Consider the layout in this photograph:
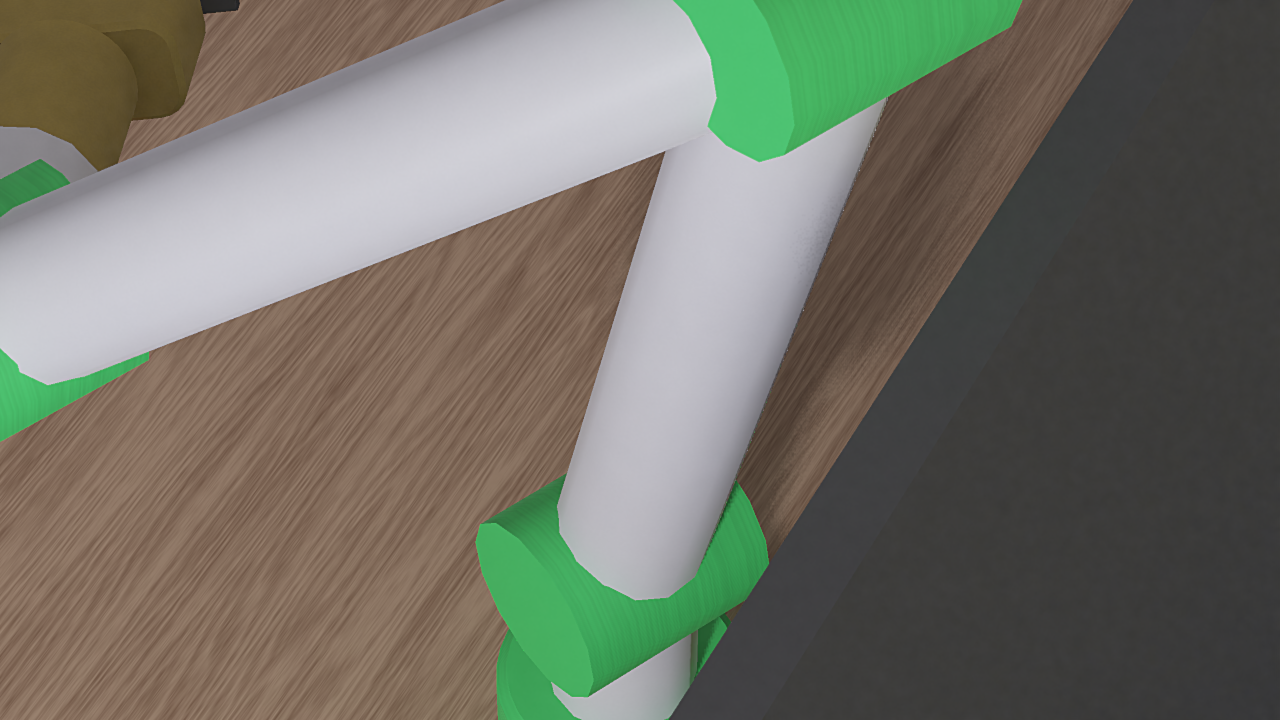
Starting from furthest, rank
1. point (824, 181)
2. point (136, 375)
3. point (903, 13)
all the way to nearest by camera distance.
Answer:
point (136, 375), point (824, 181), point (903, 13)

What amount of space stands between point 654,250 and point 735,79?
0.457ft

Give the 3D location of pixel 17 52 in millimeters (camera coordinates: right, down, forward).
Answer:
(-202, -100, 1268)

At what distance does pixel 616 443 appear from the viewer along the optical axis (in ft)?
4.081

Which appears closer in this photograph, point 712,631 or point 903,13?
point 903,13

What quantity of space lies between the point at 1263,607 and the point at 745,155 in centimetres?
74.5

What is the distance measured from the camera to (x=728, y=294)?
1.134 meters

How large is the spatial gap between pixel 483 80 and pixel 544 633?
35.1 centimetres

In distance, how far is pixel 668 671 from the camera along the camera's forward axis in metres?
1.389

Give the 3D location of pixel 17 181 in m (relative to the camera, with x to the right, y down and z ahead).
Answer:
(-0.186, -0.053, 1.170)

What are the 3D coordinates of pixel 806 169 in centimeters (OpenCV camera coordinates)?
(4.5, -5.2, 106.7)

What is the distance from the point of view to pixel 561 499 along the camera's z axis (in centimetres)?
133.2

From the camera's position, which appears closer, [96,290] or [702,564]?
[96,290]

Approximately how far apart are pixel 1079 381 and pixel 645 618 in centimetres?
24.6

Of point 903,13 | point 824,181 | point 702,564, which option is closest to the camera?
point 903,13

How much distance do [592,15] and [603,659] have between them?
0.358 meters

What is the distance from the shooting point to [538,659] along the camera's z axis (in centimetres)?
137.8

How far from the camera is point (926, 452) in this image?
1.006 m

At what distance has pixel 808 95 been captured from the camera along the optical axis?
0.995 meters

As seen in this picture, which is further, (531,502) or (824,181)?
(531,502)

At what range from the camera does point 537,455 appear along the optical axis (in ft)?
5.011

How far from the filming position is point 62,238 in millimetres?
1127

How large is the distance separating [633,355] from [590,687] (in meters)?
0.188
